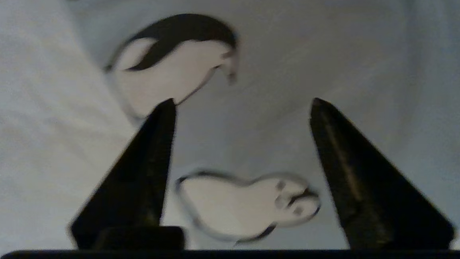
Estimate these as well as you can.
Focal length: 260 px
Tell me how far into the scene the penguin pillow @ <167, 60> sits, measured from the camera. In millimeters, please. About 180 mm.
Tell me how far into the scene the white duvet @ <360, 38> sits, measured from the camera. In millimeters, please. About 143 mm.
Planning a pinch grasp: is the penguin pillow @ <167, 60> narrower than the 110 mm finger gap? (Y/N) Y.
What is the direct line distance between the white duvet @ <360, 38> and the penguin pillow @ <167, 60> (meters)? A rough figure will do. About 0.12 m.
